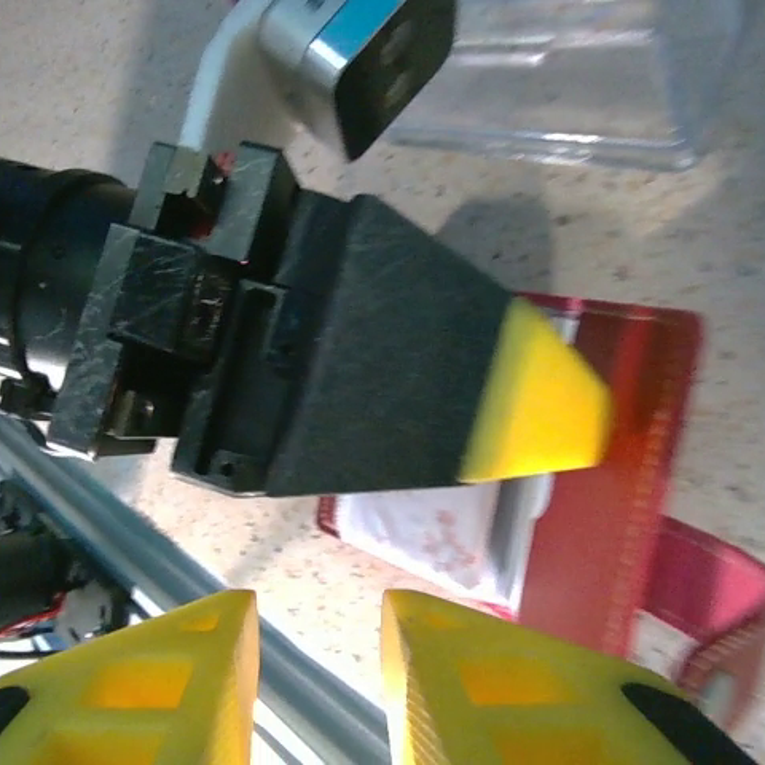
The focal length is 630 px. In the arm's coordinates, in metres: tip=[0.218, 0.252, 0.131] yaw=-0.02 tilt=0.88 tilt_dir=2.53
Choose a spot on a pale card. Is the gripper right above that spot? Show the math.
Pale card: at (427, 534)
Spot straight below the gripper: (618, 501)
Gap right in the image ≈ -0.057 m
Gap up in the image ≈ -0.016 m
Image right, in the arm's axes = (cos(yaw), sin(yaw)) = (cos(-0.02), sin(-0.02)) = (1.000, -0.020)
Image up, in the arm's axes = (-sin(yaw), cos(yaw)) = (0.020, 1.000)
Move = gap right * image right + gap up * image up = -0.057 * (1.000, -0.020) + (-0.016) * (0.020, 1.000) = (-0.057, -0.015) m
Target = tip + move = (0.218, 0.252) + (-0.057, -0.015) = (0.161, 0.237) m
Distance to move = sqrt((-0.057)^2 + (-0.015)^2) = 0.059 m
Lined up (within 0.02 m)? 0.059 >= 0.02, so no
